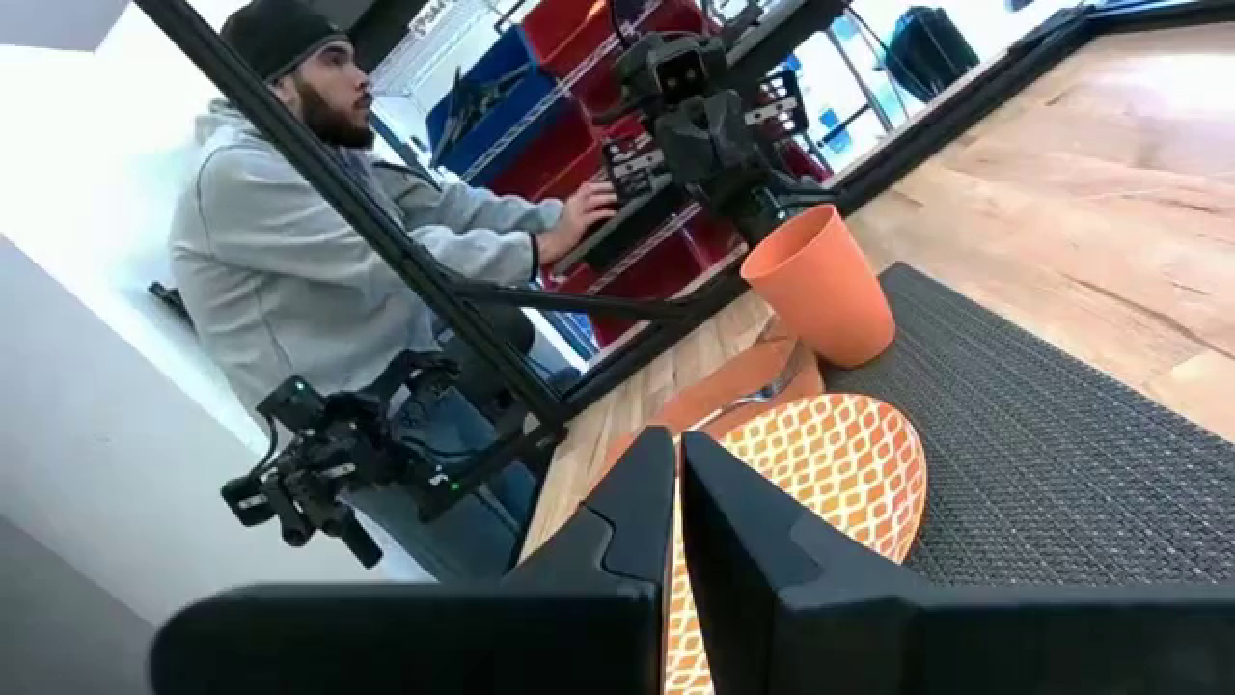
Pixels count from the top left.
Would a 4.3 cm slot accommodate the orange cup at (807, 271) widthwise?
no
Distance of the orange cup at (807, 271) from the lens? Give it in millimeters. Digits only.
423
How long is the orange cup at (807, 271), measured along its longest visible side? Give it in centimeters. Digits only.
11.5
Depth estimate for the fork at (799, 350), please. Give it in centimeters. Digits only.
50.5
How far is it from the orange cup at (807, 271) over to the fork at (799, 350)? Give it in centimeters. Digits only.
9.9
